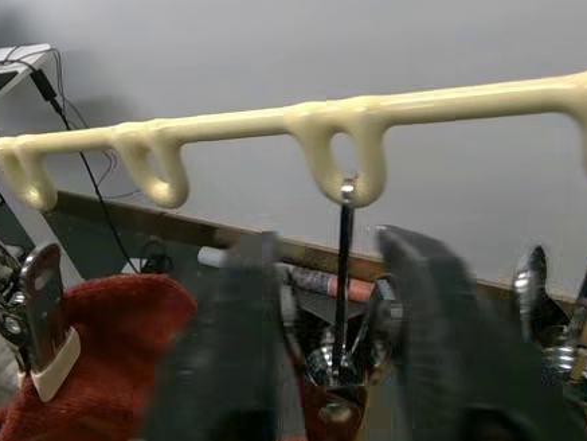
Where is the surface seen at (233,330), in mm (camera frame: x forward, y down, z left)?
(70, 14, 8)

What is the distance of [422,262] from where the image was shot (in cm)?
8.3

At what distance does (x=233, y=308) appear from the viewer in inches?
2.92

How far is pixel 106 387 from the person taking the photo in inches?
5.60

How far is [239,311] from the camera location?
73mm

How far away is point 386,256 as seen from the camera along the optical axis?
93 mm

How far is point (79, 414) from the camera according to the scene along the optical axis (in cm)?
13.6

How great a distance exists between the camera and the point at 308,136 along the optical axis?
0.10 metres

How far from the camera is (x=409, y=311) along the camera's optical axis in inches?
3.09

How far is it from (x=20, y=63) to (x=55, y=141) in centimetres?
96.8

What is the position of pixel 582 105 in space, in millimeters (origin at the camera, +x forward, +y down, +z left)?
(80, -18, -45)

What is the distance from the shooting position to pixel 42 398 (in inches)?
5.14

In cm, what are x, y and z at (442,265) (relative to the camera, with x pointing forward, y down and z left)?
(8.3, 0.7, -2.3)
